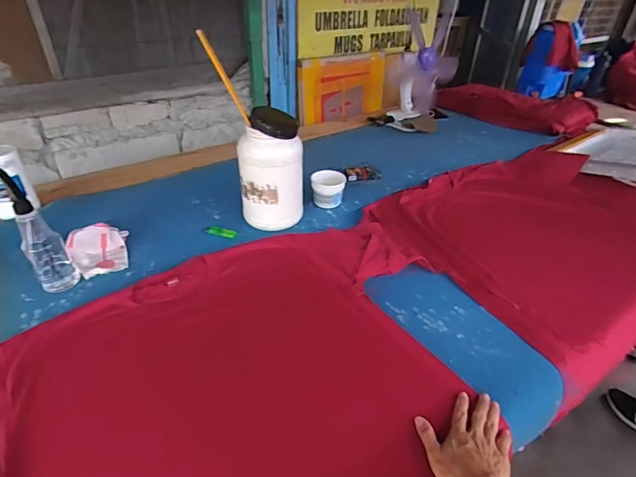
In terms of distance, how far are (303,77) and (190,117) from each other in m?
0.465

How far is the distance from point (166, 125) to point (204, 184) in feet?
1.408

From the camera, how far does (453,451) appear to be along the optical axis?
0.528 metres

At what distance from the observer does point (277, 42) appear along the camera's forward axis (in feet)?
4.942

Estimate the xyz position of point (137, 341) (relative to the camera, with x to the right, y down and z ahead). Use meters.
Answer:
(-0.315, 0.180, 0.691)

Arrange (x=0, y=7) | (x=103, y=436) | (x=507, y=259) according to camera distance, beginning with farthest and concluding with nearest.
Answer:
(x=0, y=7) > (x=507, y=259) > (x=103, y=436)

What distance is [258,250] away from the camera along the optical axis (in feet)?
2.946

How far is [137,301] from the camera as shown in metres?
0.773

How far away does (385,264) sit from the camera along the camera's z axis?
0.840m

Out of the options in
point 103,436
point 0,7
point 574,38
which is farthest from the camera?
point 574,38

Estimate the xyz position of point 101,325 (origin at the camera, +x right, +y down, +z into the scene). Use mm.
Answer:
(-388, 156, 711)

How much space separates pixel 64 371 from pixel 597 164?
1.392m

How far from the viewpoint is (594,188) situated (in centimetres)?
113.4

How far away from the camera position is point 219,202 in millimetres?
1084

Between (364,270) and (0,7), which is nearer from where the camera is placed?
(364,270)

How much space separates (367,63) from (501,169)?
0.791m

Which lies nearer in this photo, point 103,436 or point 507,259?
point 103,436

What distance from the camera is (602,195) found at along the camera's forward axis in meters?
1.108

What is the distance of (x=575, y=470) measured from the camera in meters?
1.352

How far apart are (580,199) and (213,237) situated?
103.8cm

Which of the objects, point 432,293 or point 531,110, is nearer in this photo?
point 432,293

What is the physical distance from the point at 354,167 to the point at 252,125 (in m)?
0.434

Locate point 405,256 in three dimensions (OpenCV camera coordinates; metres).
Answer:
(0.190, 0.038, 0.857)
